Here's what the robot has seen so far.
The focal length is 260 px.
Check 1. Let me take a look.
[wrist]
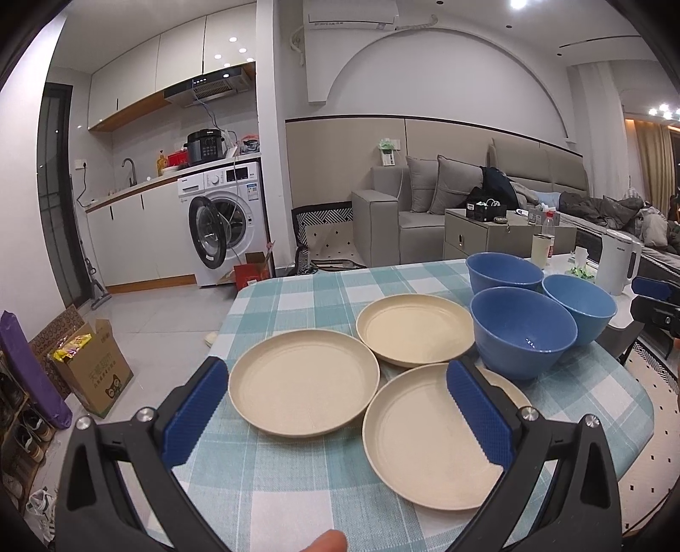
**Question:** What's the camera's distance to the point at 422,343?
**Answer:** About 38.9 cm from the camera.

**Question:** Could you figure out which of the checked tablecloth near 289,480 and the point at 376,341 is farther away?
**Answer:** Probably the point at 376,341.

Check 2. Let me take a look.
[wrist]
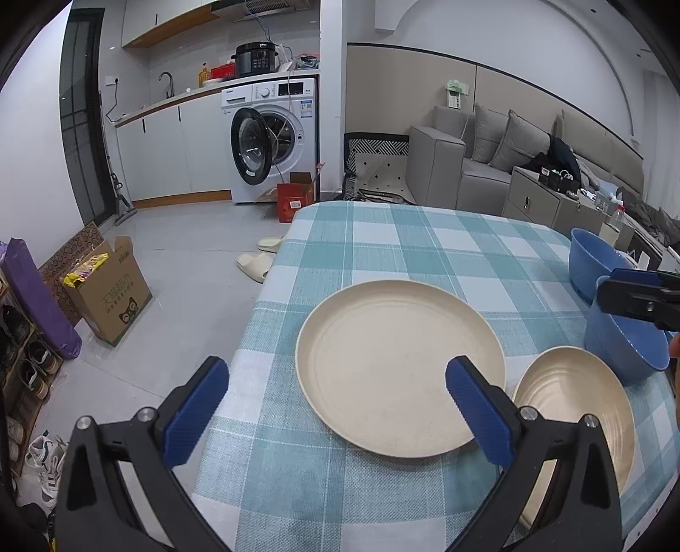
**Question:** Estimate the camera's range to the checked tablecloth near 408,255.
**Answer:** Its depth is about 38.4 cm.

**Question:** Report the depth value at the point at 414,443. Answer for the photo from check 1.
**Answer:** About 23.0 cm from the camera.

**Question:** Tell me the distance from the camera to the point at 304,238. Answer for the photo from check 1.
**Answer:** 228.3 cm, roughly.

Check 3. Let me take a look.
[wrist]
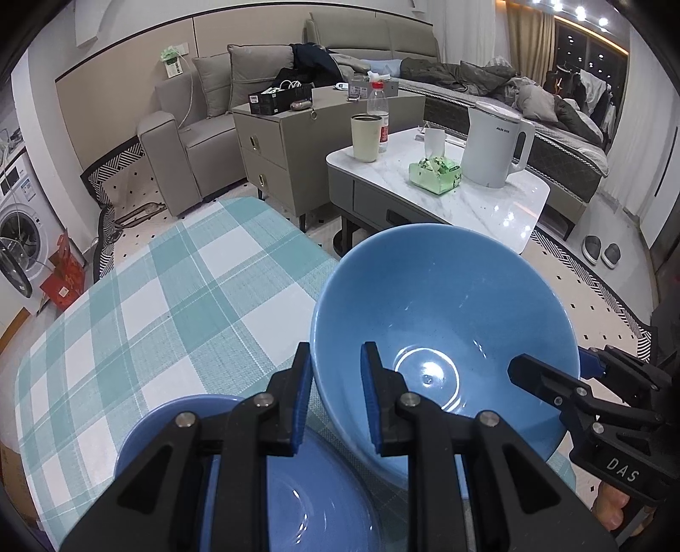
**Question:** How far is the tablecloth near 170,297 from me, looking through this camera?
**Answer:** About 29.0 cm from the camera.

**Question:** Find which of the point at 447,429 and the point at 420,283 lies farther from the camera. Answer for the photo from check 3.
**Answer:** It's the point at 420,283.

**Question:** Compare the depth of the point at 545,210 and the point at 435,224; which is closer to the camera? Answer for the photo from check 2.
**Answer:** That's the point at 435,224.

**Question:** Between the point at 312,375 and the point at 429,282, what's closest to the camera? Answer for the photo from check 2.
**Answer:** It looks like the point at 312,375 is nearer.

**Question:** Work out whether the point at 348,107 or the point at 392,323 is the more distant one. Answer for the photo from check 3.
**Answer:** Farther: the point at 348,107

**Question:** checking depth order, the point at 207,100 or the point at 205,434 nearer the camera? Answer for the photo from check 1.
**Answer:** Going with the point at 205,434.

